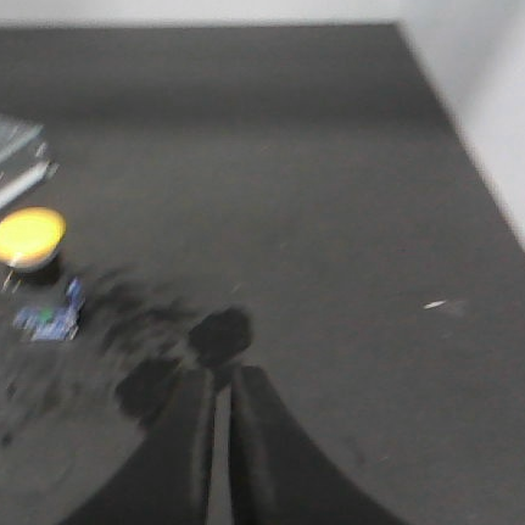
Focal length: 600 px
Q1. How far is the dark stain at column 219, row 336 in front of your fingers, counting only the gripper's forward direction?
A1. 235 millimeters more.

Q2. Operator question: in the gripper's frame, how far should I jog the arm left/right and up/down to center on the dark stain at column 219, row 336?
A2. You'd move 1 millimeter to the right and 109 millimeters down.

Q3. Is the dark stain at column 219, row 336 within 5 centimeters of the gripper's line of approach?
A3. no

